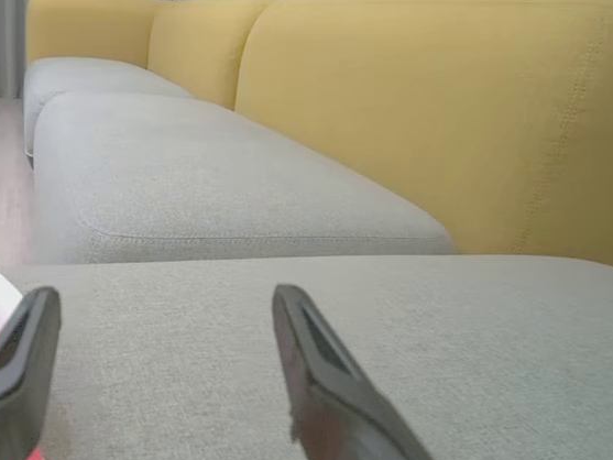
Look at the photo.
<question>Of point [595, 418] and point [176, 445], which has the smaller depth?</question>
<answer>point [176, 445]</answer>
<question>How much distance separates the camera from point [423, 407] (millimeters)? Leave out the unit.</question>
<answer>315</answer>
<question>Tell me how far into the scene point [6, 41] sits, measured from the camera. Answer in millimeters. Leave out the unit.</question>
<answer>3024</answer>
<question>closer to camera: point [393, 435] or point [119, 50]?</question>
<answer>point [393, 435]</answer>
<question>If I'm looking through this camera, how far away is point [112, 57] (millimeters)? Leave out the unit.</question>
<answer>2579</answer>
<question>Point [393, 435] from point [423, 407], distance (millimeters)? Leave out the unit.</question>
<answer>251</answer>
<question>How far is it from point [6, 41] over to point [595, 418] (millimeters)? Leave out the unit.</question>
<answer>3564</answer>
